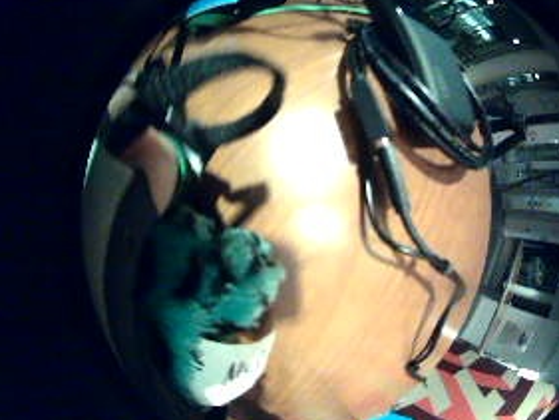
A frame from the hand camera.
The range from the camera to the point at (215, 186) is 2.7 in.
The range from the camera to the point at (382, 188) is 2.5 in.
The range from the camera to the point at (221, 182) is 2.7 in.
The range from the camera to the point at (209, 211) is 2.7 in.
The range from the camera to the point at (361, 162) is 2.5 in.
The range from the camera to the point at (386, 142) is 1.8 in.
